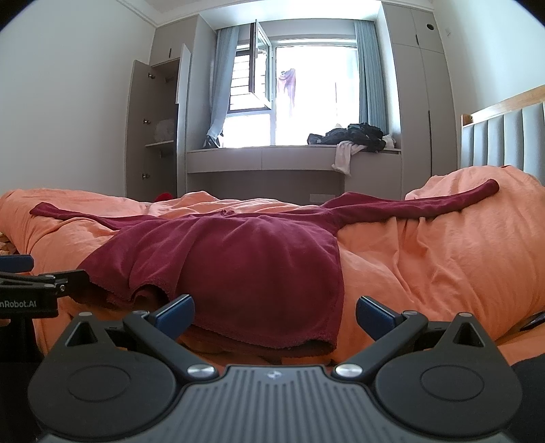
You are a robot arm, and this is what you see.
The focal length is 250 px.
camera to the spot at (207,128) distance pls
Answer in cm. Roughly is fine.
235
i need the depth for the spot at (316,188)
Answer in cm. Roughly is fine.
241
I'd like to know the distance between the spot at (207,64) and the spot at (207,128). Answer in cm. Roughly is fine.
74
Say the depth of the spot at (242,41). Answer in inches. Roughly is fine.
87
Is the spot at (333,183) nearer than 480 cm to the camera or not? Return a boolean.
True
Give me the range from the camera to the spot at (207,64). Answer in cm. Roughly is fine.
214
